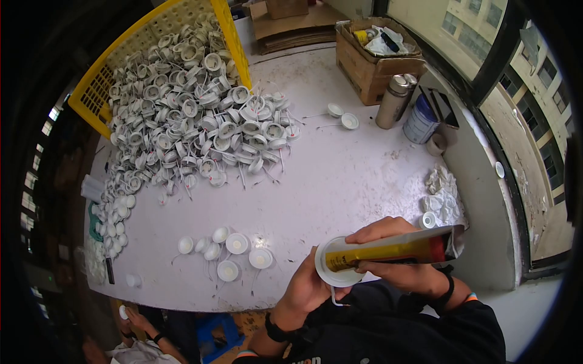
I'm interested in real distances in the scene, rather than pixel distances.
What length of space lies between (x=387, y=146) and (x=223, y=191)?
667 millimetres

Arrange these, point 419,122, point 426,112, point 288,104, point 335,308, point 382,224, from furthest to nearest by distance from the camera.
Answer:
point 288,104 → point 419,122 → point 426,112 → point 335,308 → point 382,224

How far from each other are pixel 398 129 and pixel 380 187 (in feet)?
0.955

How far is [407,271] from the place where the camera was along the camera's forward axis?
150mm

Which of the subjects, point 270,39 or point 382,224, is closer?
point 382,224

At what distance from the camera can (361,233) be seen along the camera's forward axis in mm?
170

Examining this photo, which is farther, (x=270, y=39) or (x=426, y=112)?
(x=270, y=39)

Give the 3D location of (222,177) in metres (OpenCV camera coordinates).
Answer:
(-0.278, -0.006, 0.675)

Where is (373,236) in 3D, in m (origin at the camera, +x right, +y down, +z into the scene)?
(0.072, 0.054, 0.157)

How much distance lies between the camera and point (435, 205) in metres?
0.539

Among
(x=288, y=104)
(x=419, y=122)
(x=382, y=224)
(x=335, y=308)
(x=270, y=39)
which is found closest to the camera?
(x=382, y=224)

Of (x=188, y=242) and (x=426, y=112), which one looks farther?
(x=188, y=242)

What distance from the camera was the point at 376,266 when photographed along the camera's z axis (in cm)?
15.1

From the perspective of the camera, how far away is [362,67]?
1.979 feet

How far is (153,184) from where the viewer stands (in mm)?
711

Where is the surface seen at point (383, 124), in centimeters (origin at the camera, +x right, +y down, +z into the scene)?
(36.2, -22.5, 68.2)

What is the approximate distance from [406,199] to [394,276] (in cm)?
54.3

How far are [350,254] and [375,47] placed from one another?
2.638 feet

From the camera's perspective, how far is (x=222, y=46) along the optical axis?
60.2 cm

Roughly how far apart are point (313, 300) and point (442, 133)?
80.4cm

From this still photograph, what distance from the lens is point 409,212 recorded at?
58.2 centimetres

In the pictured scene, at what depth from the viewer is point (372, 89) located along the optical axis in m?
0.661

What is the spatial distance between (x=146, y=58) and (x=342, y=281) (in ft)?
3.682
